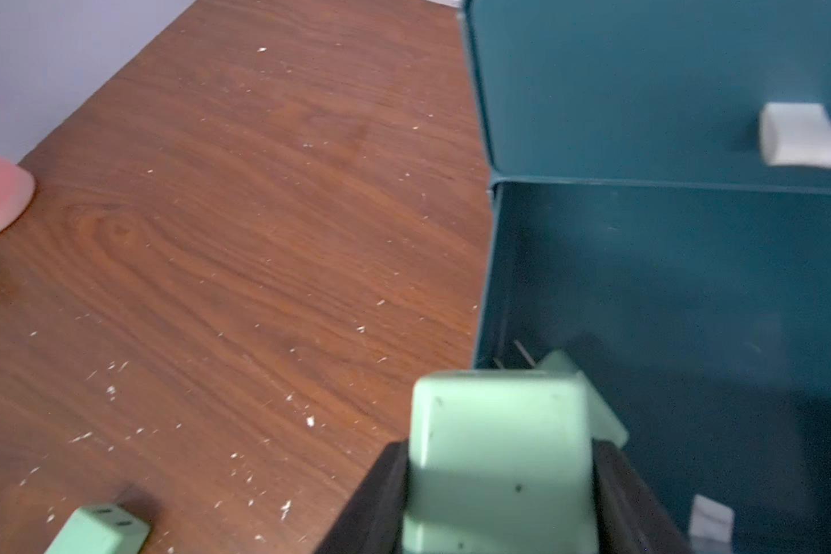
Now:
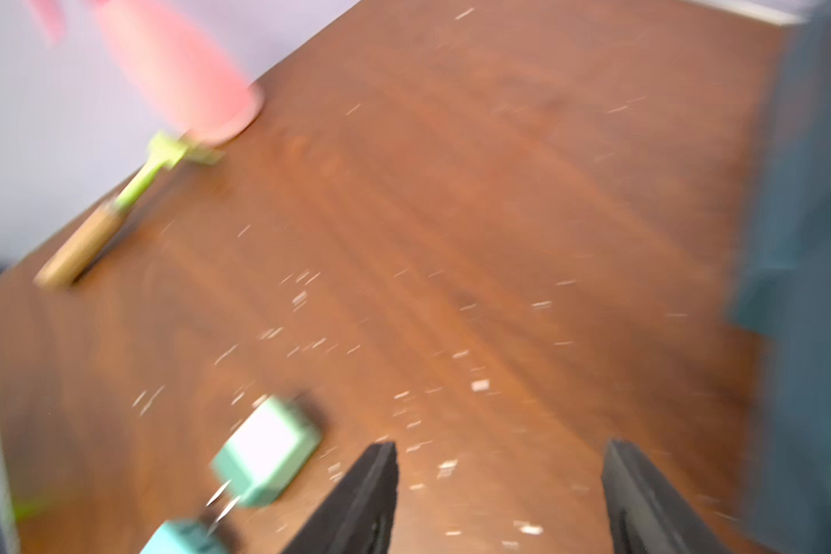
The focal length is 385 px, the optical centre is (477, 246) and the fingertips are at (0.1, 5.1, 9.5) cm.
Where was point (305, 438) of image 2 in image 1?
[124, 536]
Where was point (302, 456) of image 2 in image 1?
[130, 552]
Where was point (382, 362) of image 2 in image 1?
[211, 429]
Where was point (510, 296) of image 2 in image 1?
[332, 328]
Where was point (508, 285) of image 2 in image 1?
[330, 318]
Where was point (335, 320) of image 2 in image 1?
[156, 401]
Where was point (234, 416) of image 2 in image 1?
[46, 541]
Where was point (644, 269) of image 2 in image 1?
[447, 273]
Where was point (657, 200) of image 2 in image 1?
[452, 208]
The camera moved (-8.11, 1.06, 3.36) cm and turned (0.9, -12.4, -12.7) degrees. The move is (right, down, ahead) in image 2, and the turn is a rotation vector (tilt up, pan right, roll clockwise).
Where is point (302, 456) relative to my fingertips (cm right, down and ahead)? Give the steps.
Same point in image 1: (130, 552)
Lens distortion: small
With the camera's turn undone = (130, 552) rotated by (-0.9, 12.4, 12.7) degrees = (208, 449)
Disparity in x = 208 − 302 = -94 px
Pixels from centre = 208 − 477 = -269 px
Depth = (focal length × move right − pixels from centre × move ahead) ÷ disparity = (385 × (-8.11) − (-269) × 3.36) ÷ (-94) = (-3122.35 − (-903.84)) ÷ (-94) = -2218.51 ÷ (-94) = 23.6 cm
Right of the camera ≈ -10.8 cm
Down from the camera ≈ 12.1 cm
Offset = (right, down, depth) − fingertips = (-10.8, 12.1, 23.6) − (0.1, 5.1, 9.5) = (-10.9, 7.0, 14.1) cm
Between the fingers? no
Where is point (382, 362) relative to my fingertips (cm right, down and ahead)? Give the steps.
Same point in image 1: (211, 429)
Lens distortion: small
With the camera's turn undone = (211, 429) rotated by (-0.9, 12.4, 12.7) degrees = (289, 367)
Disparity in x = 289 − 382 = -93 px
Pixels from centre = 289 − 477 = -188 px
Depth = (focal length × move right − pixels from centre × move ahead) ÷ disparity = (385 × (-8.11) − (-188) × 3.36) ÷ (-93) = (-3122.35 − (-631.68)) ÷ (-93) = -2490.67 ÷ (-93) = 26.8 cm
Right of the camera ≈ -6.6 cm
Down from the camera ≈ 7.5 cm
Offset = (right, down, depth) − fingertips = (-6.6, 7.5, 26.8) − (0.1, 5.1, 9.5) = (-6.7, 2.4, 17.3) cm
Between the fingers? no
